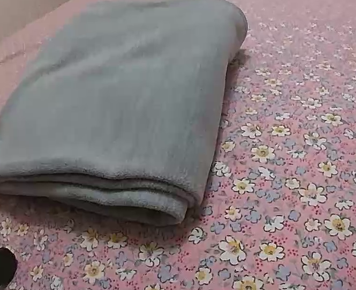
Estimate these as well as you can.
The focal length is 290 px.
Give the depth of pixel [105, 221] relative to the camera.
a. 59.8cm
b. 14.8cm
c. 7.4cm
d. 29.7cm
b
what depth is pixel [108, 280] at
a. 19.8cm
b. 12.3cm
b
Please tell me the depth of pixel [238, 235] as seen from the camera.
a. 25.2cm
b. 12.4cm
b
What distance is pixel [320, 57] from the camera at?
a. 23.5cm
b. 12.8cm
a
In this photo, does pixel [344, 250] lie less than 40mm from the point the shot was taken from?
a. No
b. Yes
a
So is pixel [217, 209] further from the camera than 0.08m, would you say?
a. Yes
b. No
a
